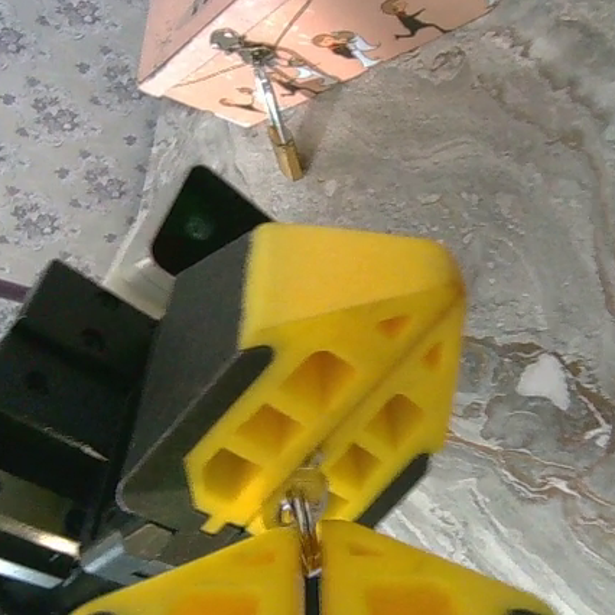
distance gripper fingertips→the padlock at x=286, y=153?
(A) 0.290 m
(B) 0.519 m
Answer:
(A) 0.290 m
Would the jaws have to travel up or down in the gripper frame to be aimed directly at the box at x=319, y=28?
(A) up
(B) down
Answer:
(A) up
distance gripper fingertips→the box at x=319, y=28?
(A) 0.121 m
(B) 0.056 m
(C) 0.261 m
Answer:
(C) 0.261 m
